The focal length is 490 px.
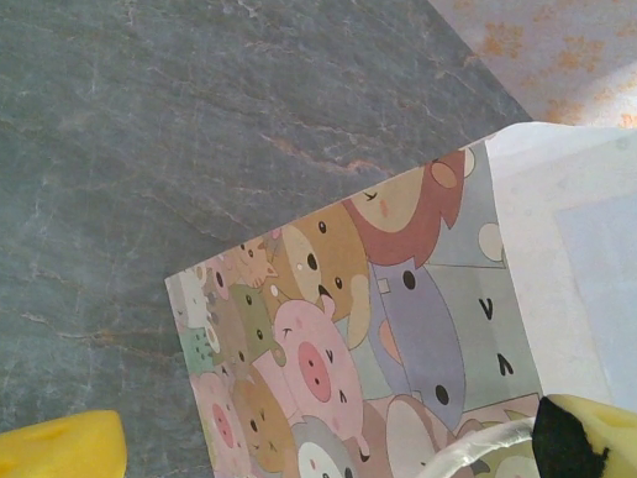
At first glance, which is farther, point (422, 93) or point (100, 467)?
point (422, 93)

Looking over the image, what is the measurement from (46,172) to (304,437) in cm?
23.0

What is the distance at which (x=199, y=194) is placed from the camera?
366mm

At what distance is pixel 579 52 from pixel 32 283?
0.625 meters

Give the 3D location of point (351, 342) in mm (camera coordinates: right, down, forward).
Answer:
(12, 39, 184)

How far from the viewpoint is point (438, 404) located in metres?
0.150

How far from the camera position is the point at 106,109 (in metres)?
0.338

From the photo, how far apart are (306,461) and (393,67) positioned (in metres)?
0.430

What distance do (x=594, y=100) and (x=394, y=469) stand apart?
0.628m

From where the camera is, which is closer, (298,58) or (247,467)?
(247,467)

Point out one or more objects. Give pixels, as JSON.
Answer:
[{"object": "clear handle", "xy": [463, 463]}]

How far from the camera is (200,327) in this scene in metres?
0.304

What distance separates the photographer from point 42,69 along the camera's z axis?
0.319m

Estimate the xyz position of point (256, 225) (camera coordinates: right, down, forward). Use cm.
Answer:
(-5.0, -1.1, 38.9)

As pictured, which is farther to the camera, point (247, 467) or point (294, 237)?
point (247, 467)

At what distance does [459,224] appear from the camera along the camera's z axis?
134mm

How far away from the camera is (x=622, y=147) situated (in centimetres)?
18.2

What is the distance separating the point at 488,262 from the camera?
0.128m
